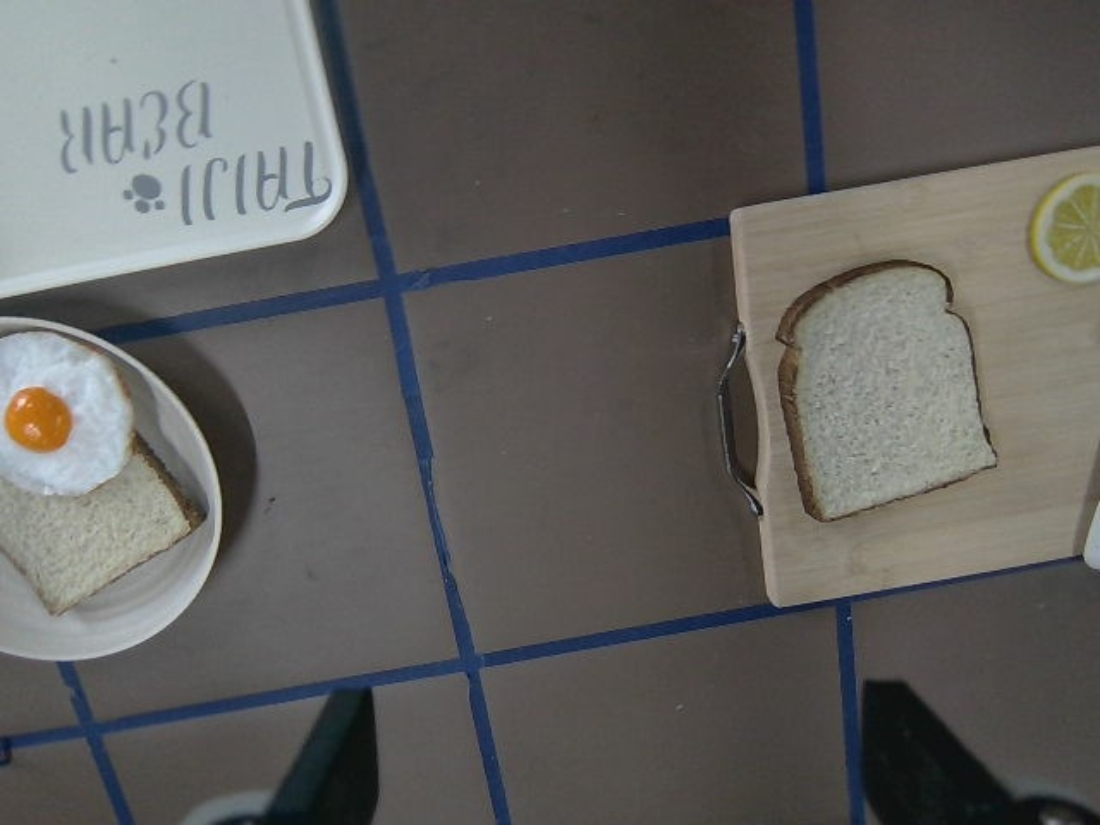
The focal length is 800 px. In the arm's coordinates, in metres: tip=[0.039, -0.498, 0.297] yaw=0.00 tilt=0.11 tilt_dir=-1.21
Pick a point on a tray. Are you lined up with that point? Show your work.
Tray: at (1018, 514)
Where the gripper would land: (553, 399)
Error right in the picture ≈ 0.276 m
Error up in the picture ≈ -0.078 m
Picture right, in the arm's axes = (cos(yaw), sin(yaw)) = (cos(0.00), sin(0.00)) = (1.000, 0.000)
Picture up, in the arm's axes = (-sin(yaw), cos(yaw)) = (0.000, 1.000)
Move = error right * picture right + error up * picture up = 0.276 * (1.000, 0.000) + (-0.078) * (0.000, 1.000) = (0.276, -0.078) m
New position = tip + move = (0.039, -0.498) + (0.276, -0.078) = (0.315, -0.576) m
Length of the move = sqrt(0.276^2 + (-0.078)^2) = 0.287 m
Lined up (within 0.02 m)? 0.287 >= 0.02, so no
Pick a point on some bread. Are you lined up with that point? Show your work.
Bread: at (877, 368)
Where the gripper would land: (553, 399)
Error right in the picture ≈ 0.175 m
Error up in the picture ≈ 0.017 m
Picture right, in the arm's axes = (cos(yaw), sin(yaw)) = (cos(0.00), sin(0.00)) = (1.000, 0.000)
Picture up, in the arm's axes = (-sin(yaw), cos(yaw)) = (0.000, 1.000)
Move = error right * picture right + error up * picture up = 0.175 * (1.000, 0.000) + 0.017 * (0.000, 1.000) = (0.175, 0.017) m
New position = tip + move = (0.039, -0.498) + (0.175, 0.017) = (0.214, -0.481) m
Length of the move = sqrt(0.175^2 + 0.017^2) = 0.176 m
Lined up (within 0.02 m)? 0.176 >= 0.02, so no
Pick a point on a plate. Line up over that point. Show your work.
Plate: at (146, 600)
Where the gripper would land: (553, 399)
Error right in the picture ≈ -0.242 m
Error up in the picture ≈ -0.113 m
Picture right, in the arm's axes = (cos(yaw), sin(yaw)) = (cos(0.00), sin(0.00)) = (1.000, 0.000)
Picture up, in the arm's axes = (-sin(yaw), cos(yaw)) = (0.000, 1.000)
Move = error right * picture right + error up * picture up = -0.242 * (1.000, 0.000) + (-0.113) * (0.000, 1.000) = (-0.242, -0.113) m
New position = tip + move = (0.039, -0.498) + (-0.242, -0.113) = (-0.203, -0.611) m
Length of the move = sqrt((-0.242)^2 + (-0.113)^2) = 0.267 m
Lined up before the move (within 0.02 m)? 0.267 >= 0.02, so no
